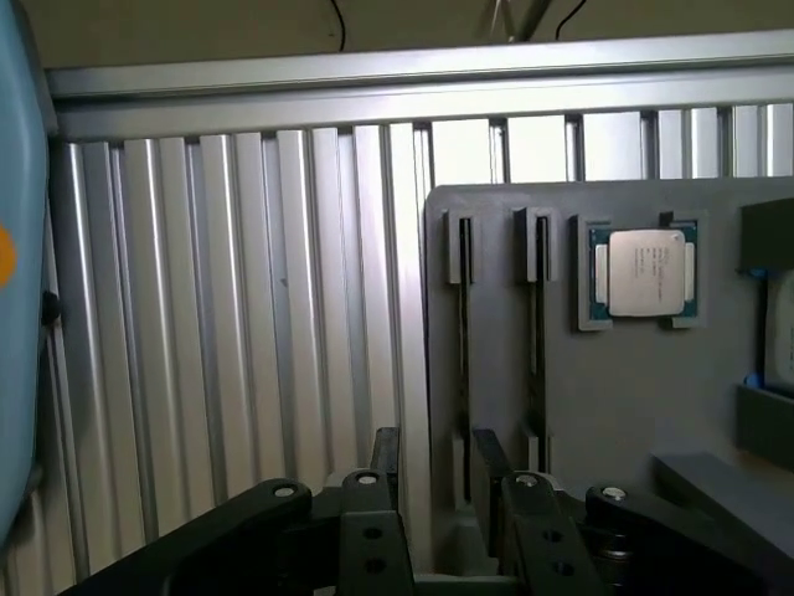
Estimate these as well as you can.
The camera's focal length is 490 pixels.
Query: What gripper opening do I need for the processor chip (meters)?
Result: 0.038
Query: What's the z-distance of the processor chip from the camera (meters)?
Result: 0.237
